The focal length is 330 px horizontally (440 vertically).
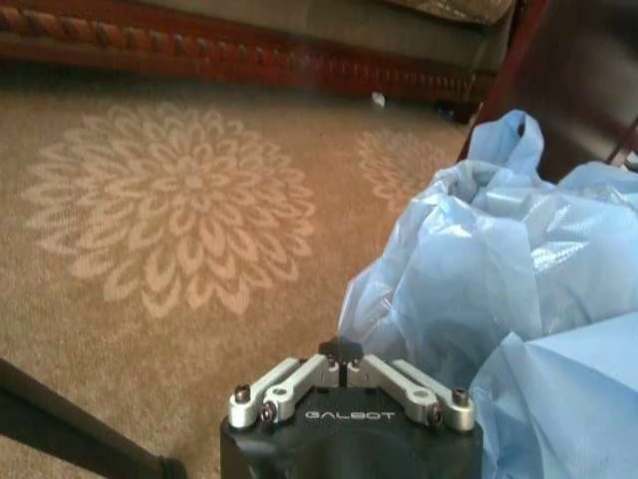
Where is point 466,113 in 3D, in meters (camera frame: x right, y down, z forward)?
(0.548, -0.375, 1.250)

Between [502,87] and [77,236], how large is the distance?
69.1cm

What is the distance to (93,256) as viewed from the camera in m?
0.42

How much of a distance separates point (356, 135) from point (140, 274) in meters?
0.63

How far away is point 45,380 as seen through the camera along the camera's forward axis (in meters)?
0.32

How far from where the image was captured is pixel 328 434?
11.3 centimetres

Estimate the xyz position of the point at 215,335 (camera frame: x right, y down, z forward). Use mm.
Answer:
(-135, 87, 407)

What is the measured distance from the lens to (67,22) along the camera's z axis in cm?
49.0

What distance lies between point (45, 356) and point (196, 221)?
0.756 feet

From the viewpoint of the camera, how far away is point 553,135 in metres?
0.54

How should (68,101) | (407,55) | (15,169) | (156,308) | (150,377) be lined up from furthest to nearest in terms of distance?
(407,55) > (68,101) > (15,169) > (156,308) > (150,377)

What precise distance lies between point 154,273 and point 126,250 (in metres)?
0.05

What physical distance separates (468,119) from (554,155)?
0.80 m

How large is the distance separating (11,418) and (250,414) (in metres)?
0.13

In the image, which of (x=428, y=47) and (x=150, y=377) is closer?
(x=150, y=377)

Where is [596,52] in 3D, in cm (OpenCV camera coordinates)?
(40.0, -20.9, 47.5)

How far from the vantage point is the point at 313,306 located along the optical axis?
48.5 centimetres

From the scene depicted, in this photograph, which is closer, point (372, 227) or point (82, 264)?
point (82, 264)

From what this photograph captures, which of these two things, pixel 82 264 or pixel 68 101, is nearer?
pixel 82 264

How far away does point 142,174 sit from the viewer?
53.5 cm

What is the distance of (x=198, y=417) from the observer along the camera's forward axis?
346 mm

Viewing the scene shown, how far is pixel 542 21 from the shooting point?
0.52 metres

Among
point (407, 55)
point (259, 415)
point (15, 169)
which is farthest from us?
point (407, 55)
